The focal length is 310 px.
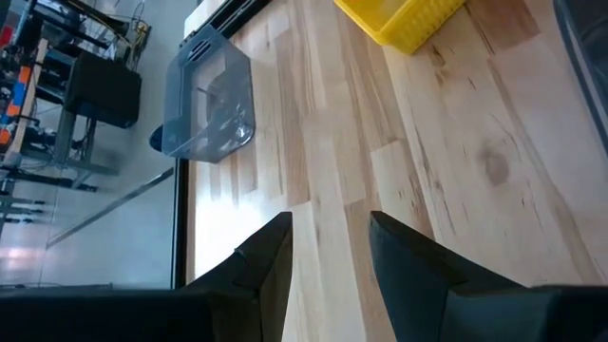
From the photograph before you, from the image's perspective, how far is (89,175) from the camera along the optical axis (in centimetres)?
380.3

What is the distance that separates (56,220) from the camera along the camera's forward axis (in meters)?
4.081

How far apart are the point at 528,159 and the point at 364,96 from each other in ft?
0.599

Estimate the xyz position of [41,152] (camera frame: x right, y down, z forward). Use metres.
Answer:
(-2.683, -0.218, 3.082)

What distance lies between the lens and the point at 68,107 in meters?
3.076

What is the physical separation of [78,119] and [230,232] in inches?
158.55

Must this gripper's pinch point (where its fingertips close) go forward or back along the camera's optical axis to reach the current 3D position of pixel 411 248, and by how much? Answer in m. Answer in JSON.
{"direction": "back", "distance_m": 0.033}

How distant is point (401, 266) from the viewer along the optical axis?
0.080m

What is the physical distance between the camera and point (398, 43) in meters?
0.306

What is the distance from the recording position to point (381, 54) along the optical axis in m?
0.365

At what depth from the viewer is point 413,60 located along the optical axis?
0.336 meters

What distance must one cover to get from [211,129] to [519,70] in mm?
369

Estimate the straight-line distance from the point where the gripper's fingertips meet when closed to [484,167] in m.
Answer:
0.217

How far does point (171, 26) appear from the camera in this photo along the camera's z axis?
346.6cm

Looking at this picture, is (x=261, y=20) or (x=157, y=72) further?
(x=157, y=72)

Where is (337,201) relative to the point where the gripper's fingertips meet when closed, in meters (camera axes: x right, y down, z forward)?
(0.026, 0.013, 0.249)

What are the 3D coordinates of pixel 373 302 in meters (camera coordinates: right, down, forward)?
(0.067, 0.128, 0.305)

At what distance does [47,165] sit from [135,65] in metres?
1.592

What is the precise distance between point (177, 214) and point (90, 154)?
4002 mm

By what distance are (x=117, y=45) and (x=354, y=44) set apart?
4.906 m

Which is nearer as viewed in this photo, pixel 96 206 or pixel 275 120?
pixel 275 120

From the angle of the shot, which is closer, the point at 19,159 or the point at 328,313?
the point at 328,313

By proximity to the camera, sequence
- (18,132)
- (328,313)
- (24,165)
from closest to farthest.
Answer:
(328,313) → (18,132) → (24,165)

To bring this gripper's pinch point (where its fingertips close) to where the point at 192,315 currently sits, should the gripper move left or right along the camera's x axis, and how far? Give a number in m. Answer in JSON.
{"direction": "left", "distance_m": 0.023}

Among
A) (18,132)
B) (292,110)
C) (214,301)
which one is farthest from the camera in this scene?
(18,132)

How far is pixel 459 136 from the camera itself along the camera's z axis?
288 mm

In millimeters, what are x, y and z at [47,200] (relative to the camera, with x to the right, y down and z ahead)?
(-3494, 363, 4102)
